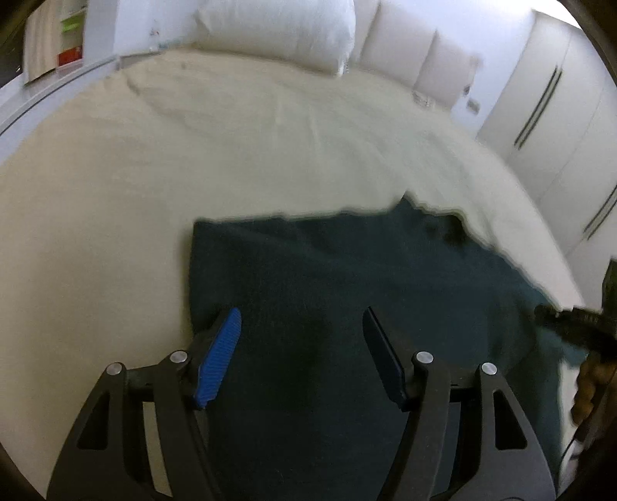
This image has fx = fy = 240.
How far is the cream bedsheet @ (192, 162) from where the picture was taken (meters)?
0.211 meters
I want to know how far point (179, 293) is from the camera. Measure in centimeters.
13.6 centimeters
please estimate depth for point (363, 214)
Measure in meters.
0.223 meters
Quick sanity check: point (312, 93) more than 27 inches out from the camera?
no
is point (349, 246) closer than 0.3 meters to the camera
yes
